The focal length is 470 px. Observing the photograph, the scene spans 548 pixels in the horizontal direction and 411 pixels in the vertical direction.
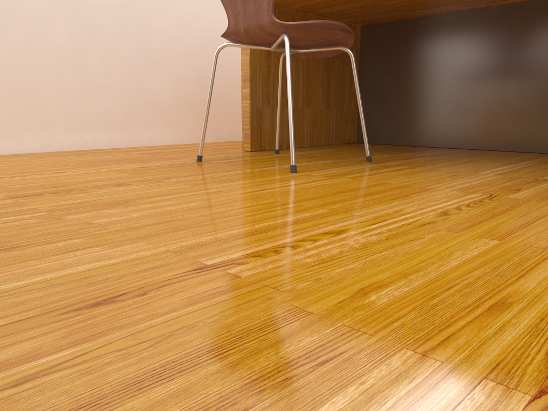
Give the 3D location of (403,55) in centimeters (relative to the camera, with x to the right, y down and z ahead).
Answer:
(58, -67, 213)

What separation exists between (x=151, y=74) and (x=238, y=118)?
0.56 m

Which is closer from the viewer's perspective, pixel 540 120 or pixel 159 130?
pixel 540 120

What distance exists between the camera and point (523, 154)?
1766 millimetres

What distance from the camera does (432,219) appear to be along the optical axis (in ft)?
2.32

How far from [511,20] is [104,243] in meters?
1.82

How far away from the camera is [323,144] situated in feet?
7.17

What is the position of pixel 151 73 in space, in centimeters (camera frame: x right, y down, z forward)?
(-56, -60, 215)

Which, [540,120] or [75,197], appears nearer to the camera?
[75,197]

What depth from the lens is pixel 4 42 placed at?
172 centimetres

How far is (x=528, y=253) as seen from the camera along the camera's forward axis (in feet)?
1.77

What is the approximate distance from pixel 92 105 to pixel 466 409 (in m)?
2.00

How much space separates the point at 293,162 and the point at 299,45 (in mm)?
427

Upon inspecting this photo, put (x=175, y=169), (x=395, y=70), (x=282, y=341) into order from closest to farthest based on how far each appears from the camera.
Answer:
(x=282, y=341)
(x=175, y=169)
(x=395, y=70)

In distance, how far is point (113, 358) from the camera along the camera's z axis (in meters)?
0.31

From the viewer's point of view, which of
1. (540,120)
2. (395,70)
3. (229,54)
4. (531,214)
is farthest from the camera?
(229,54)

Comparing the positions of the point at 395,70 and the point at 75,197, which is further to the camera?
the point at 395,70

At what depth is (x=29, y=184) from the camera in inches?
41.1

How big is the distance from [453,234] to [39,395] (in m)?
0.52

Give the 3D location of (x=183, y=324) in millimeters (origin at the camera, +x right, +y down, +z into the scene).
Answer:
(-69, 90, 361)

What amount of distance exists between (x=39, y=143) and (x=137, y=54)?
1.90 feet

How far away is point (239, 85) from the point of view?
2.53 m

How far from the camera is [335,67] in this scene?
217cm
